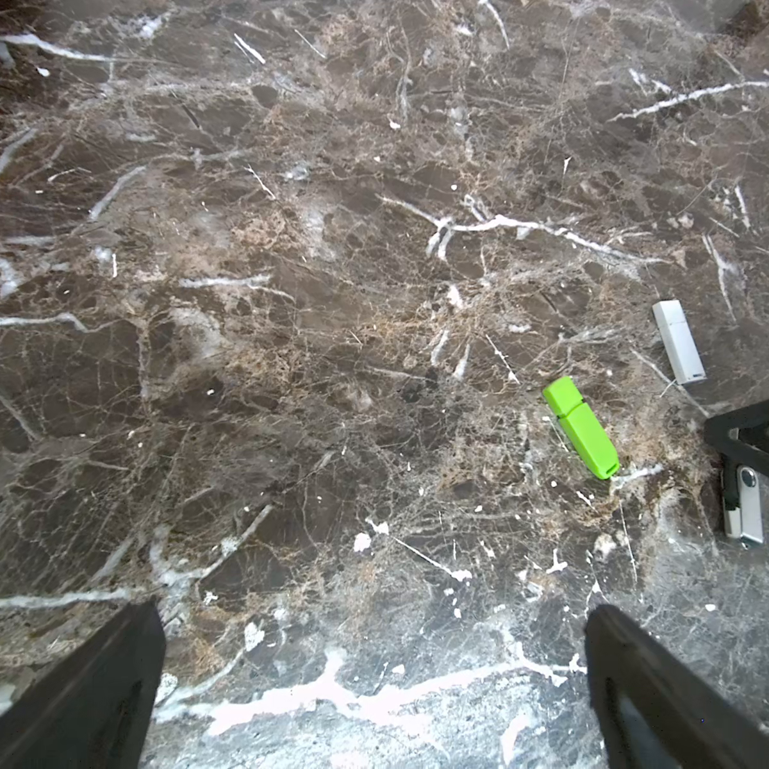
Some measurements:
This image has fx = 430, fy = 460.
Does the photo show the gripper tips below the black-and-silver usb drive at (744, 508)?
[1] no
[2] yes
[2] yes
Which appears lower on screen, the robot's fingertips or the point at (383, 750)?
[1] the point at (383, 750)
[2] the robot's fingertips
[1] the point at (383, 750)
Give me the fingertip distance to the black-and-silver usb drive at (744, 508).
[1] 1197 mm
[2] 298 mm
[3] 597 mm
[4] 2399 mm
[2] 298 mm
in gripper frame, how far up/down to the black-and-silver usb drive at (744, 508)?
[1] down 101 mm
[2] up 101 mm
[1] down 101 mm
